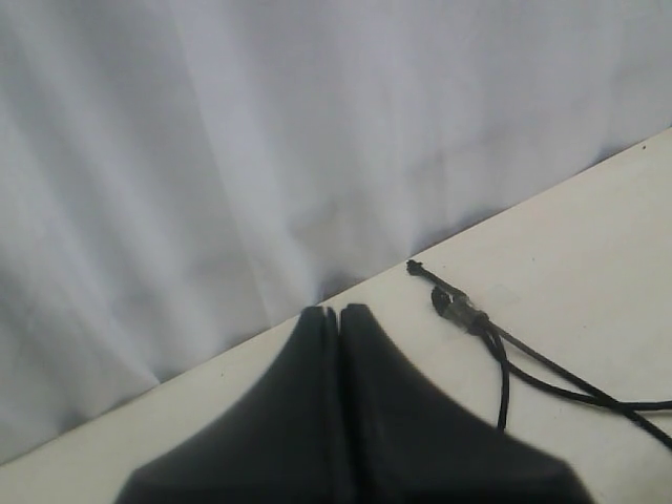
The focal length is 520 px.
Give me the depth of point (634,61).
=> ~66.3 cm
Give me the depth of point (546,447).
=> ~42.3 cm
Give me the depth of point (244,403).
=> ~7.5 cm
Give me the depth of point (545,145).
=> ~66.2 cm
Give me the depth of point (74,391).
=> ~50.7 cm
